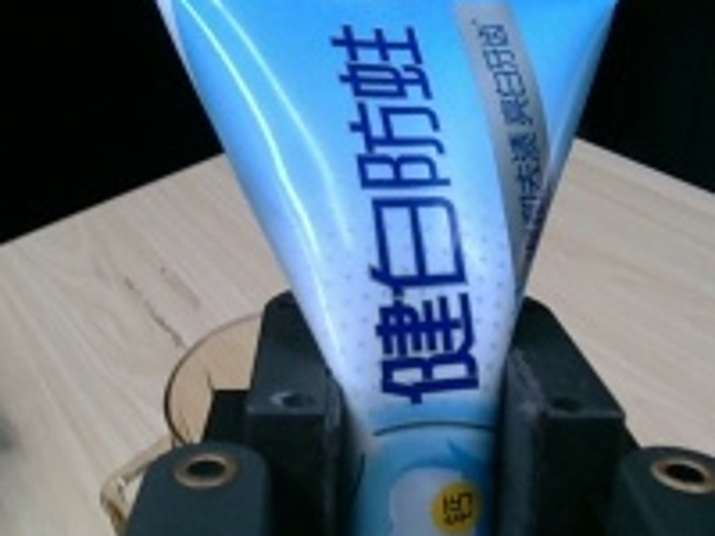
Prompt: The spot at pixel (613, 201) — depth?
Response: Roughly 20.2 inches.

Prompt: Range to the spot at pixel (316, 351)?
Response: 3.4 inches or so.

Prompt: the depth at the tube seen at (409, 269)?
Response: Roughly 3.4 inches.

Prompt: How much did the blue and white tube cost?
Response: I can't tell what it cost from the photo.

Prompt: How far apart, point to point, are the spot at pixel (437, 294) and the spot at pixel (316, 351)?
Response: They're about 0.6 inches apart.

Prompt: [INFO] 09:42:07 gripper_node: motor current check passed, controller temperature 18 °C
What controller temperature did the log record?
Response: The log recorded a controller temperature of 18 °C.

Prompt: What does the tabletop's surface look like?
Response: Pale wood grain with a few darker streaks

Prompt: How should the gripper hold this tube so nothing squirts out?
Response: Grip it gently but firmly, making sure the cap is closed and not squeezing harder than needed.

